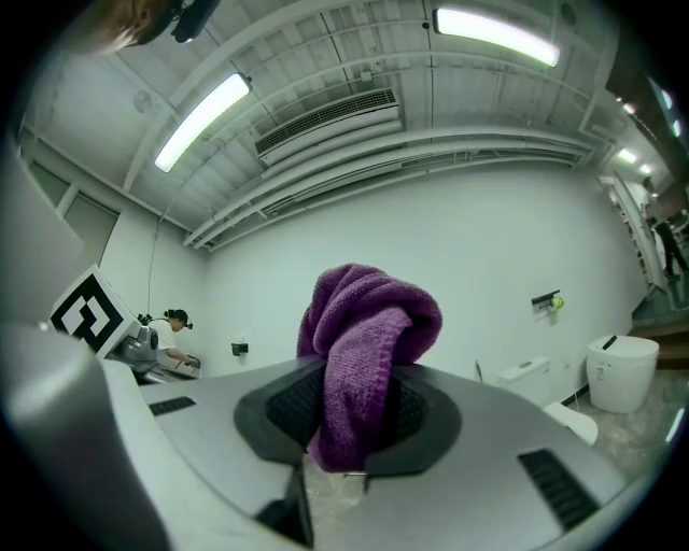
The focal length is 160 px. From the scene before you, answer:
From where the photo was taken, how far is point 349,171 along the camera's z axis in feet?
4.353

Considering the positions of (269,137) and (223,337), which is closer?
(269,137)

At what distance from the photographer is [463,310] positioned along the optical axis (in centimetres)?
106.8

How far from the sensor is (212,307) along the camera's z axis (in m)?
1.885

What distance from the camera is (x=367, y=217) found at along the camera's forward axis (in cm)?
152.9

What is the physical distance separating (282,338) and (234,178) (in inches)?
71.10

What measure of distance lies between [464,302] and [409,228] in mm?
766

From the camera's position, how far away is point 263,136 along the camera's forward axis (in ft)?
3.514

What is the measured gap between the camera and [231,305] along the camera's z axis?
1767mm

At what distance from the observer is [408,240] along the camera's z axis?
1348 mm

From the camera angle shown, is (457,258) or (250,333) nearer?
(457,258)

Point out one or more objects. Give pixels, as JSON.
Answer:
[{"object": "purple cloth", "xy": [367, 323]}]

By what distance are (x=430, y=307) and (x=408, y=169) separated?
1.797 metres

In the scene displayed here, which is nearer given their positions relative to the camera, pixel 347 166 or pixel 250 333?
pixel 347 166

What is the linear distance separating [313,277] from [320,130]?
1287mm

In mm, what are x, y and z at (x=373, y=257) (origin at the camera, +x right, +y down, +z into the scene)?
(214, -140, 1401)

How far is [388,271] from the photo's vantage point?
52.28 inches

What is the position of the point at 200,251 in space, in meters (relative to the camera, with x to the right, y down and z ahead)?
(-2.422, -0.372, 2.138)
